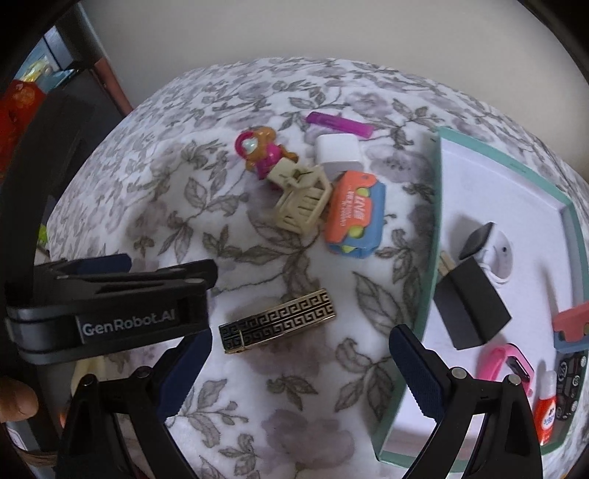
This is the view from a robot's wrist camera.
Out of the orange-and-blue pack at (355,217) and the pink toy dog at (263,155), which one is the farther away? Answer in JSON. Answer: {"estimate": "pink toy dog"}
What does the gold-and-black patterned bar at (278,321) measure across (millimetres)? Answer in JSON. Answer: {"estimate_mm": 19}
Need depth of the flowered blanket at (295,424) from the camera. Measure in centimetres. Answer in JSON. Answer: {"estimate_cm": 12.6}
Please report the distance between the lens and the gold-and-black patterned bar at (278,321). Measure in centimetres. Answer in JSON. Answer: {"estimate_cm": 14.2}
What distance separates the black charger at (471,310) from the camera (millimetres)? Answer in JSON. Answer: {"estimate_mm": 99}
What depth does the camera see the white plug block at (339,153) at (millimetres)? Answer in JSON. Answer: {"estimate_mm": 178}
